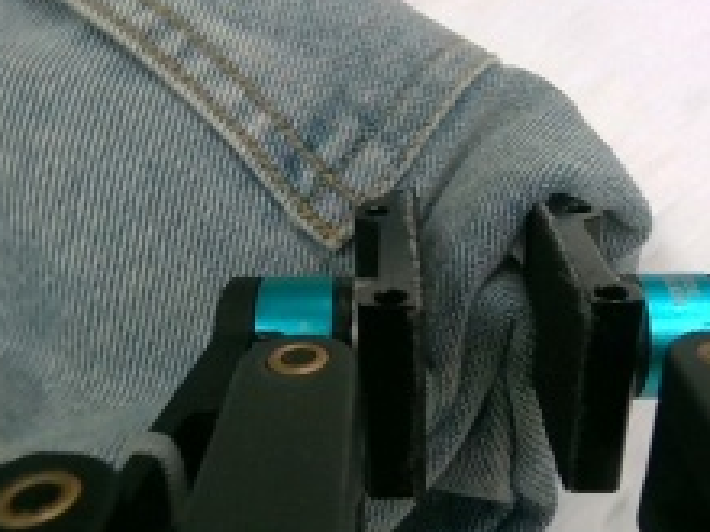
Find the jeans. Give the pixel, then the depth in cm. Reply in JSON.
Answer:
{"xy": [56, 146], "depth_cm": 13.7}

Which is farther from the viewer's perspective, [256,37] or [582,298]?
[256,37]

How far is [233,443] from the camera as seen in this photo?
0.064 meters

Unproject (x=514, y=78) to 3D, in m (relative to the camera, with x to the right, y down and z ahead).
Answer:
(0.029, -0.034, 0.127)

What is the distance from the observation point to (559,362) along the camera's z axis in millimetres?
93

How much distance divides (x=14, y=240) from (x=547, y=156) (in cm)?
10.1

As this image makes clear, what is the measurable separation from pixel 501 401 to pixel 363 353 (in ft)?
0.121

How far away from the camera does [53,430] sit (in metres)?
0.132

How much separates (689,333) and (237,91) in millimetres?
92

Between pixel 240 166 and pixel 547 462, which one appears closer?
pixel 547 462

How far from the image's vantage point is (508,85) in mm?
127

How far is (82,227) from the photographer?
13.7cm

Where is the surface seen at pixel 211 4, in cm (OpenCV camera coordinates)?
(-2.7, -5.0, 13.9)

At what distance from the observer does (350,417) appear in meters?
0.066

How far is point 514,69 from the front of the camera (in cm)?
12.9

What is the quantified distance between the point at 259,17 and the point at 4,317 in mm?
77

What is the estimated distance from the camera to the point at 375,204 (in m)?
0.110

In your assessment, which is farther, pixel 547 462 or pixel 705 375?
pixel 547 462
